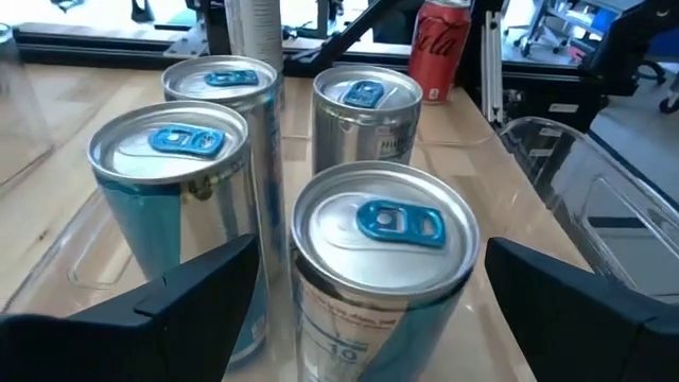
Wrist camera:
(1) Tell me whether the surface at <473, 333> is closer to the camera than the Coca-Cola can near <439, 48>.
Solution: Yes
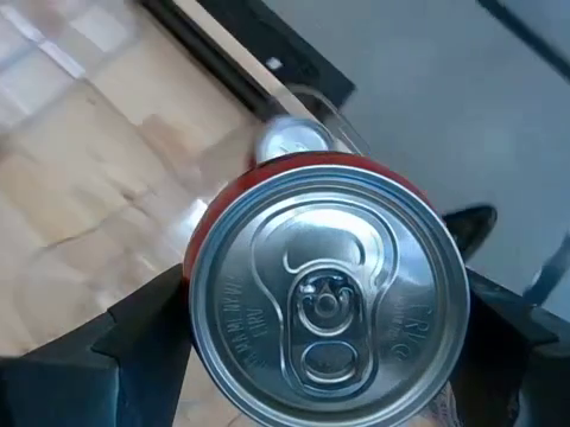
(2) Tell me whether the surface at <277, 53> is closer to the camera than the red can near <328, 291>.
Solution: No
